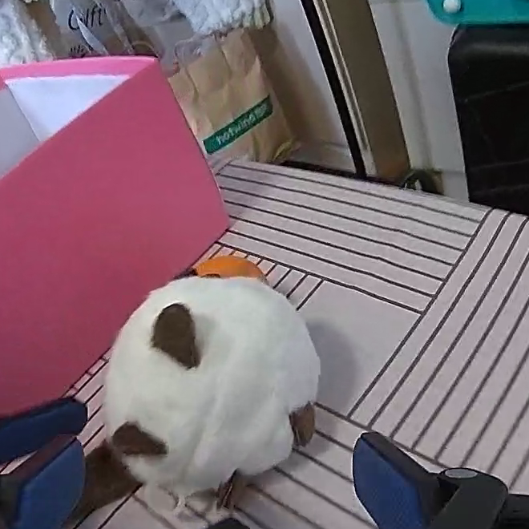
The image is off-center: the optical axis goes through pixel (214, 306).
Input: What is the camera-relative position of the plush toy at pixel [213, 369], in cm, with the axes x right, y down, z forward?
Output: (-0.1, 1.8, 19.1)
